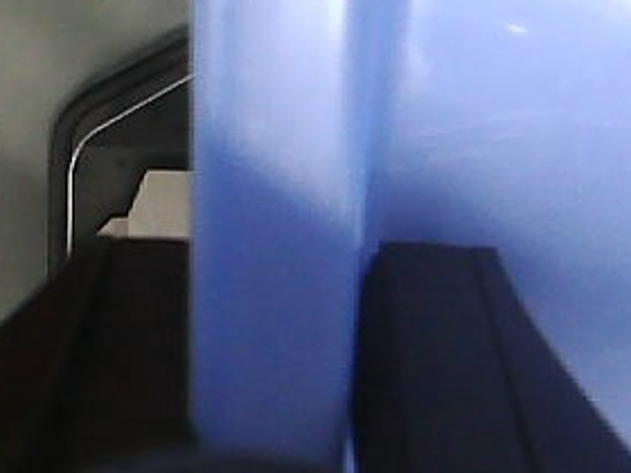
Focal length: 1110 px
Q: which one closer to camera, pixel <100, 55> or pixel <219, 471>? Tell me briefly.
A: Pixel <219, 471>, it seems.
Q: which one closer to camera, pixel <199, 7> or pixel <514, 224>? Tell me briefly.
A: Pixel <199, 7>, it seems.
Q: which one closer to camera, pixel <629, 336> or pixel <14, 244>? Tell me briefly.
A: Pixel <629, 336>, it seems.
